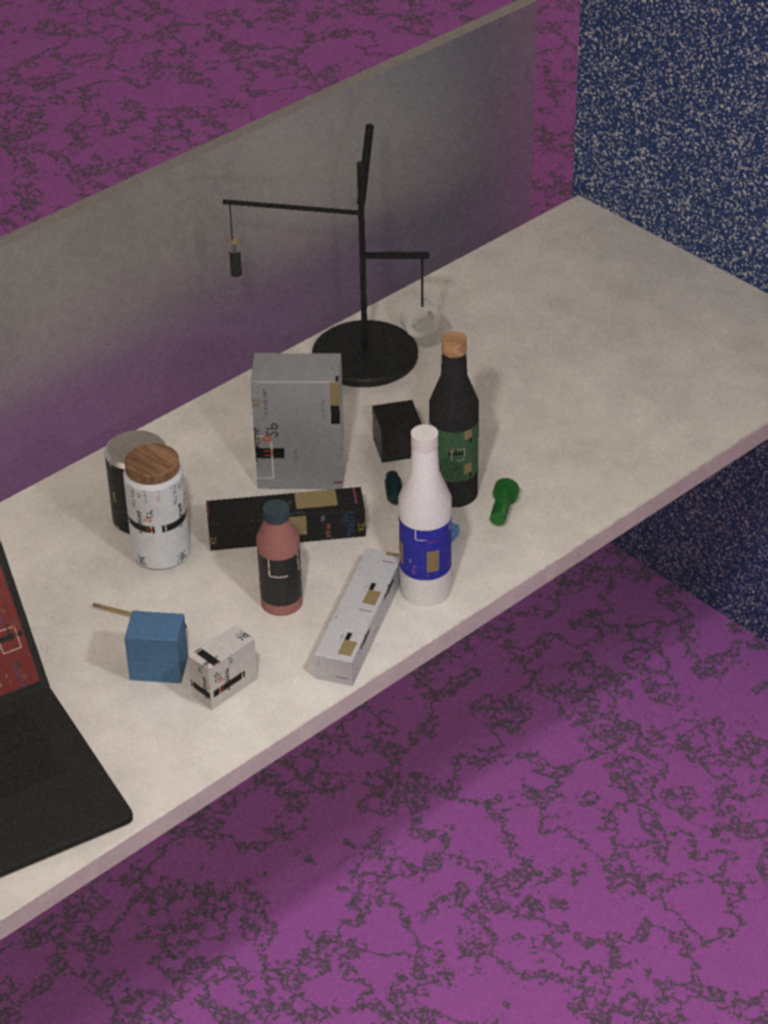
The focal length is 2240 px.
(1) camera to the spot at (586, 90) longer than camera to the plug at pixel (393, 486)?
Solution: Yes
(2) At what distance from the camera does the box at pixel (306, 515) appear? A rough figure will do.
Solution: About 2.7 m
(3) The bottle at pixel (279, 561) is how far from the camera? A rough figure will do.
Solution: About 2.5 m
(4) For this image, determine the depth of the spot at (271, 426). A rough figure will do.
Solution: About 2.7 m
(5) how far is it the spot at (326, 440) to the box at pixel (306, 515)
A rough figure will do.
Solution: About 0.1 m
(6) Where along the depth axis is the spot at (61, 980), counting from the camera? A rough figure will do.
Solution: About 2.9 m
